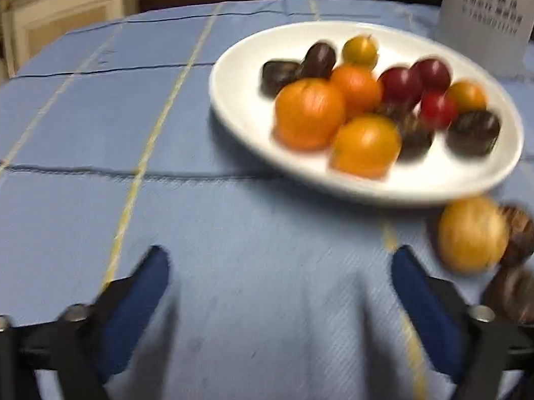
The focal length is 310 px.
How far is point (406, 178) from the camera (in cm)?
19.0
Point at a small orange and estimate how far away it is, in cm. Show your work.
Pixel: (310, 107)
Endpoints: (308, 151), (312, 78)
Apparent span = sqrt((312 - 308)^2 + (151 - 78)^2) = 73 px
True span ≈ 4.6 cm
Depth = focal length * true span / apparent span = 310 * 4.6 / 73 = 19.5 cm
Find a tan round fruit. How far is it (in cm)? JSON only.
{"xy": [473, 228], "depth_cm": 13.3}
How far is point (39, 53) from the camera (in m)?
0.39
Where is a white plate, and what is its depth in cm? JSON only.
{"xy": [436, 178], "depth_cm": 19.1}
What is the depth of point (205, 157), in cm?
21.2
